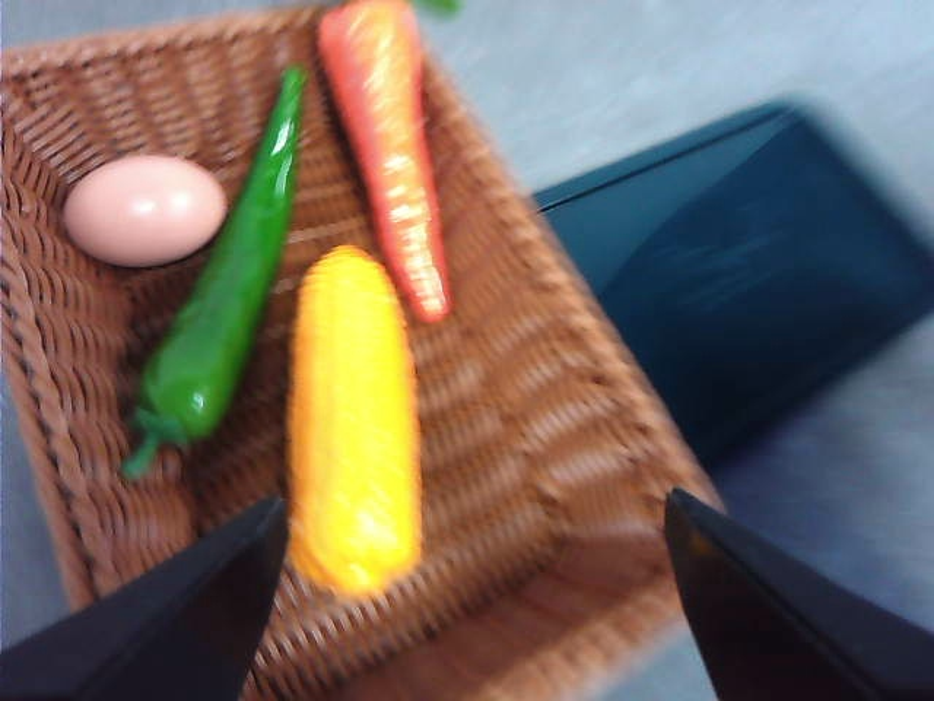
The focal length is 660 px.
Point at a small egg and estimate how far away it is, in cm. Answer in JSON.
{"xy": [142, 208], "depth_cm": 26.3}
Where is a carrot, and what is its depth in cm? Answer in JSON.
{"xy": [387, 146], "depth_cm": 28.9}
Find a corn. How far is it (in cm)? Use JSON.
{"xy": [350, 422], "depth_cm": 23.1}
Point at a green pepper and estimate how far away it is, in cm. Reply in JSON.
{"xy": [226, 316], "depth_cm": 25.7}
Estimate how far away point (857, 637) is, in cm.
7.4
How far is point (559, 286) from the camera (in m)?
0.27
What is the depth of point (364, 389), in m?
0.24
